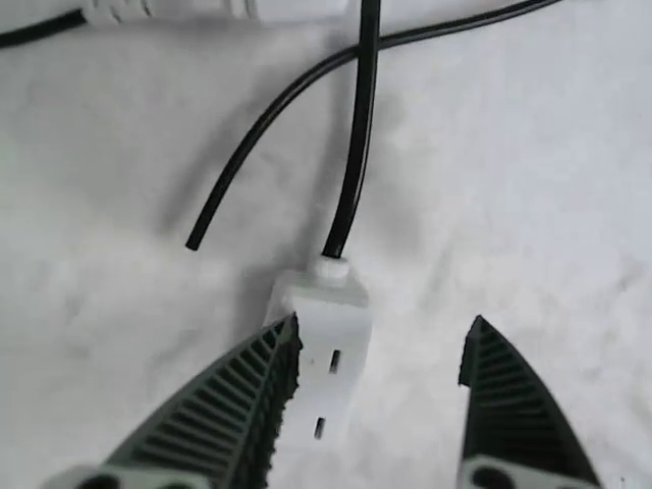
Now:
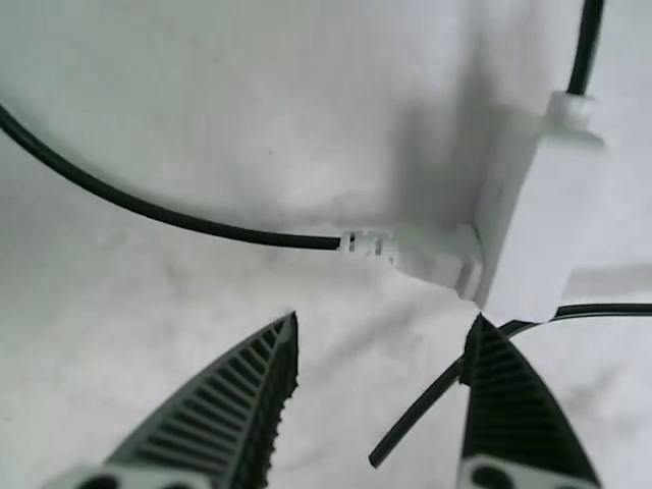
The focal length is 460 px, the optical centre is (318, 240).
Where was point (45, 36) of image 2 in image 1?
out of view
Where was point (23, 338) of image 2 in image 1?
out of view
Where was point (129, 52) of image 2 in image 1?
out of view
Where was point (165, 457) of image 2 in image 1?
on the gripper
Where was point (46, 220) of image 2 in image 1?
out of view
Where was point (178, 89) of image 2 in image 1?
out of view
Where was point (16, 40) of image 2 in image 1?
out of view
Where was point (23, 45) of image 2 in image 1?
out of view
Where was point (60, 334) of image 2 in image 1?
out of view
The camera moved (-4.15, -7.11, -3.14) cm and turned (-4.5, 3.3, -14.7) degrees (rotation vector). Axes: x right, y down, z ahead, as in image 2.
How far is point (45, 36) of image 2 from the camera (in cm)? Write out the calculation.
Same point in image 1: out of view, so can't triangulate
Depth by eye ~ 10.1 cm
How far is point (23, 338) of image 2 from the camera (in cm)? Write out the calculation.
Same point in image 1: out of view, so can't triangulate
Depth by eye ~ 14.7 cm
